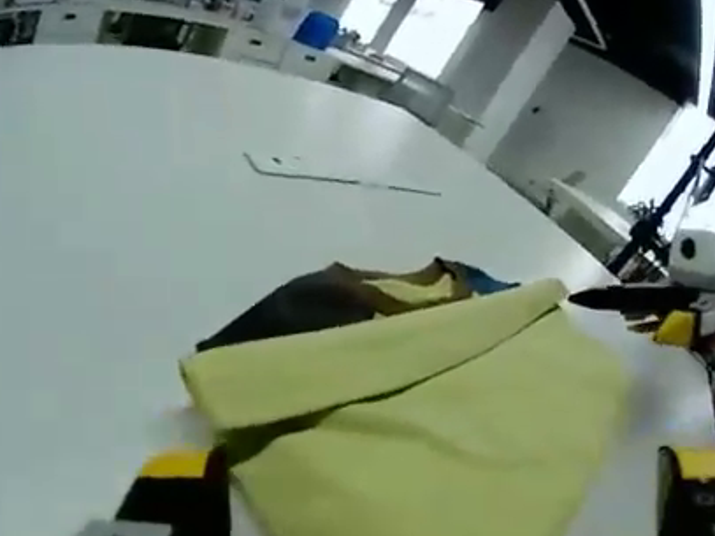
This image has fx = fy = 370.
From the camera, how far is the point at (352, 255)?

Roughly 302 mm

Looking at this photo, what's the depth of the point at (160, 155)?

Roughly 302 mm

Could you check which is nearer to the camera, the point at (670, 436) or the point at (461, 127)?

The point at (670, 436)

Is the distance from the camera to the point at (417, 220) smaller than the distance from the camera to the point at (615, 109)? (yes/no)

Yes

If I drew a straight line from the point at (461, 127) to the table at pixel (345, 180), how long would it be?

Roughly 3752 mm

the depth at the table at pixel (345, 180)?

Roughly 424 mm

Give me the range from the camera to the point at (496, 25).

Roughly 3700 mm

